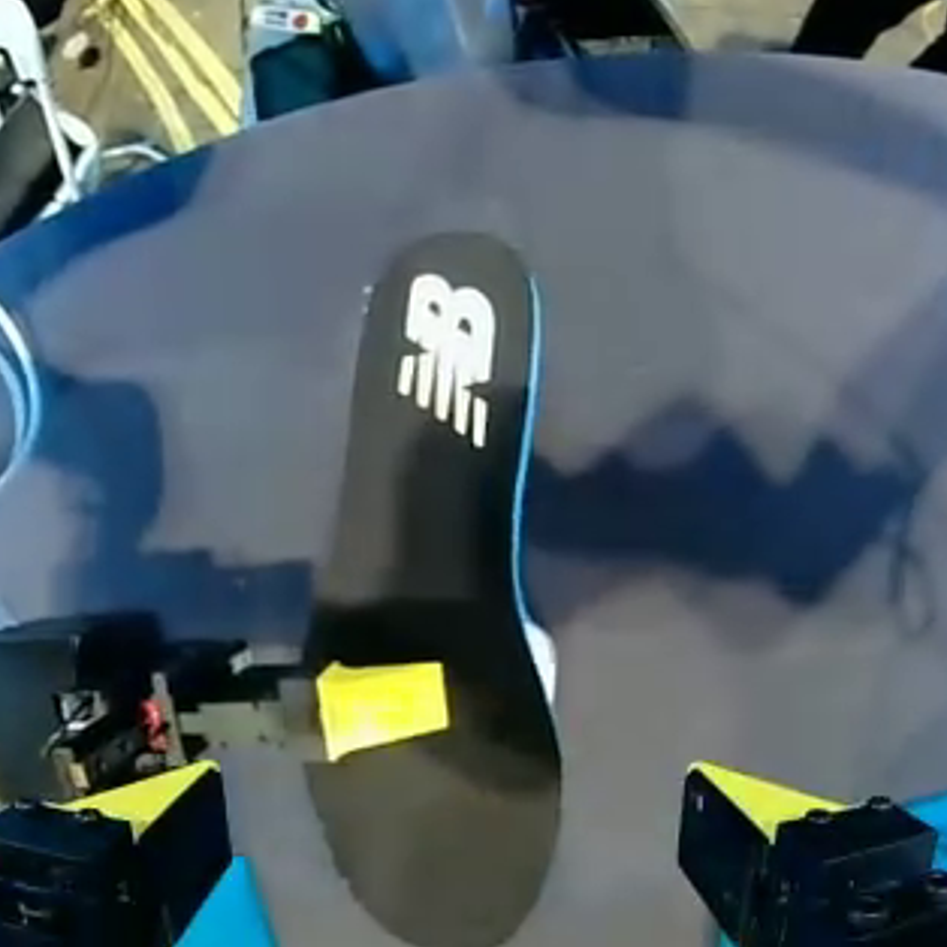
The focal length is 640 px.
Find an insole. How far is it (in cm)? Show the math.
Location: (444, 818)
Edges: (318, 594), (517, 594)
Span in the image = 517 - 318 = 199 px
Actual span ≈ 6.5 cm
Depth = focal length × actual span / span in the image = 640 × 6.5 / 199 = 20.9 cm
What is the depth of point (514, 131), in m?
0.427
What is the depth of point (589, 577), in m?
0.435
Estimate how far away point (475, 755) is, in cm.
19.8
